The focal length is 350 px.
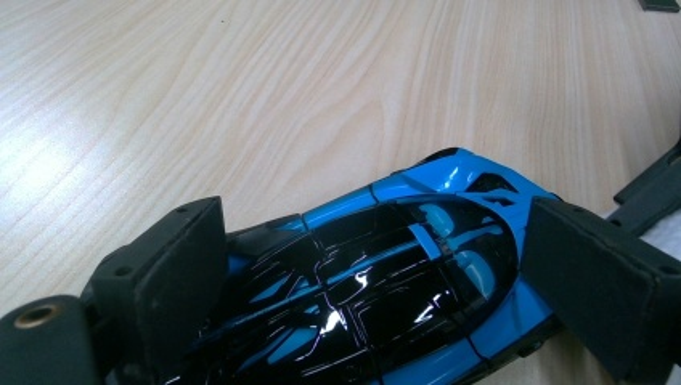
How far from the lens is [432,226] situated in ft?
0.34

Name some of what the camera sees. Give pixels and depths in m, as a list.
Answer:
- blue toy car (402, 273): 0.087 m

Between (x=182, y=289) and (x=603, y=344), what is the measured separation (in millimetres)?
83

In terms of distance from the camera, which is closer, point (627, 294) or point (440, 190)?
point (627, 294)

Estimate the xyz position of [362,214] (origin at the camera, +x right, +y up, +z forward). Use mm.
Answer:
(6, -6, 102)

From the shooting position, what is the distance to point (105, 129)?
0.17 metres

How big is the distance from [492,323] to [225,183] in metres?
0.11

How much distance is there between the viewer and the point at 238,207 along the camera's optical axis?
14.1 centimetres

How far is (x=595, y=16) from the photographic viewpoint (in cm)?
23.3

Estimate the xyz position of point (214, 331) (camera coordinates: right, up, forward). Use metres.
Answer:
(-0.027, -0.030, 0.074)

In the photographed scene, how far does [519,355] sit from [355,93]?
139 mm

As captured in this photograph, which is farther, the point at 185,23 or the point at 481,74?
the point at 185,23

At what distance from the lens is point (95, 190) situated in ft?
0.48

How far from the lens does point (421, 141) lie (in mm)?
163

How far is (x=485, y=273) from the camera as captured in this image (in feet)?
0.32

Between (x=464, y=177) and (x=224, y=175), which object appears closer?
(x=464, y=177)

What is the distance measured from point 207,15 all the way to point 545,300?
0.827 ft

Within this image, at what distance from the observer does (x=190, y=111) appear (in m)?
0.18
